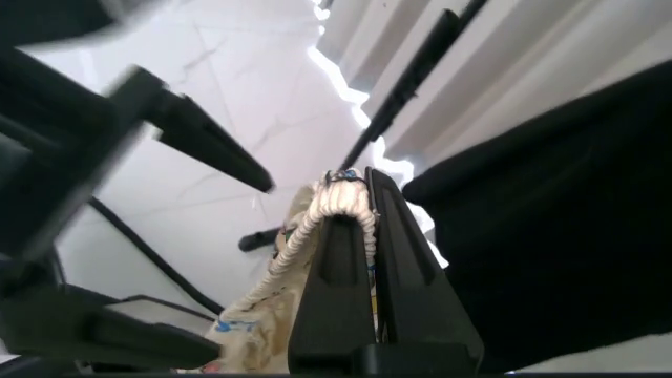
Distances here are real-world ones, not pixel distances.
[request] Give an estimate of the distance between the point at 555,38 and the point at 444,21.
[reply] Looks like 46.7 cm.
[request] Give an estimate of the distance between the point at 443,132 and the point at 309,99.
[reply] Looks like 51.9 cm.
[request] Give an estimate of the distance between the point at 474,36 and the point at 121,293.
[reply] Looks like 108.7 cm.
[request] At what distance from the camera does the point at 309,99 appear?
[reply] About 129.8 cm from the camera.
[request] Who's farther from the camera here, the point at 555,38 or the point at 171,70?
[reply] The point at 171,70.
